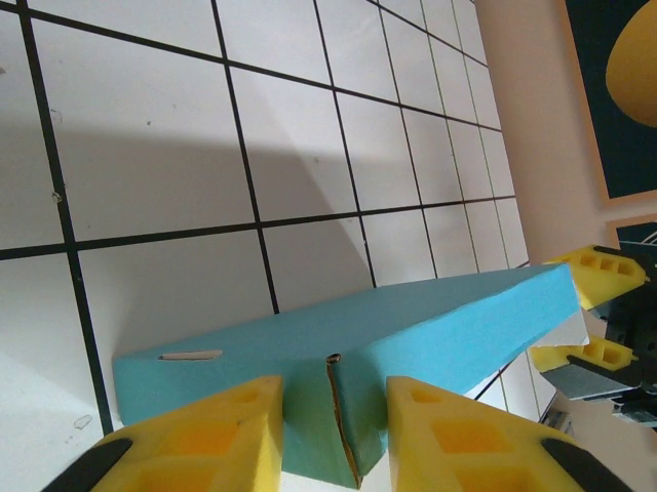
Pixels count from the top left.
Input: How far into the scene is the point at [642, 183], counting from the camera? (Unit: cm) No need to be exact. Digits only.
Output: 54
Input: How far into the scene is the point at [377, 221], counting from the camera? (Unit: cm) No need to be exact. Digits only.
Output: 33
Input: How far into the scene is the point at [182, 97], counting from the camera? (Unit: cm) No need to be exact. Digits only.
Output: 22
Input: How far into the scene is the point at [598, 216], counting from the camera? (Unit: cm) No need to be exact. Digits only.
Output: 58
Input: How far into the scene is the point at [499, 391], counting from the camera? (Unit: cm) No need to be exact. Digits only.
Output: 46
Input: How far into the scene is the point at [394, 222], counting from the camera? (Unit: cm) No need to be exact. Digits only.
Output: 35
Input: How far apart are the point at [394, 222] and the point at [598, 216] in real space, point to point? (Unit: cm) No need to be exact. Digits only.
Output: 40
Input: The point at [446, 409] is how far from the camera? (Unit: cm) No need to be exact. Digits only.
Output: 7
